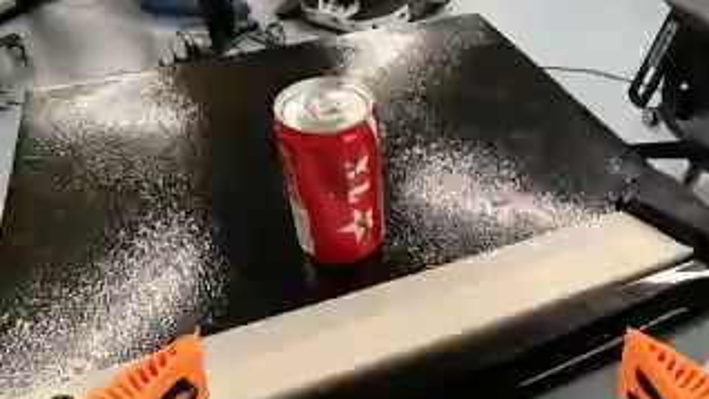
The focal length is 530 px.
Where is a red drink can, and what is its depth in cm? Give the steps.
Position in the image: (328, 177)
Opposite edges: (318, 79), (349, 264)
Span in pixels = √((349 - 318)² + (264 - 79)²) = 188 px
Real span ≈ 11.3 cm
Distance from the camera = focal length · real span / span in pixels = 530 · 11.3 / 188 = 31.9 cm
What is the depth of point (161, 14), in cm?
249.1
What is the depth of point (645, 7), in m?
2.573
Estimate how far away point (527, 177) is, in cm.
40.6
